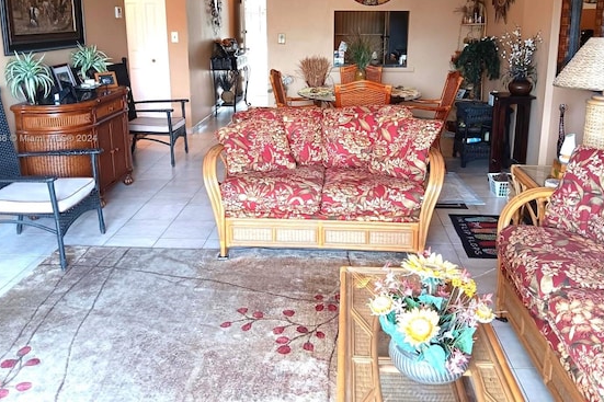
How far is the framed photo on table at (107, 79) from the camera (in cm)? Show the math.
Edges: (94, 78), (116, 78)
Real span ≈ 19.9 cm
Span in pixels = 116 - 94 = 22 px
Focal length ≈ 520 px
Distance = focal length * real span / span in pixels = 520 * 19.9 / 22 = 470.4 cm
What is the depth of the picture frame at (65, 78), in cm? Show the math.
Edges: (59, 64), (66, 88)
Real span ≈ 20.3 cm
Span in pixels = sqrt((66 - 59)^2 + (88 - 64)^2) = 25 px
Distance = focal length * real span / span in pixels = 520 * 20.3 / 25 = 422.2 cm
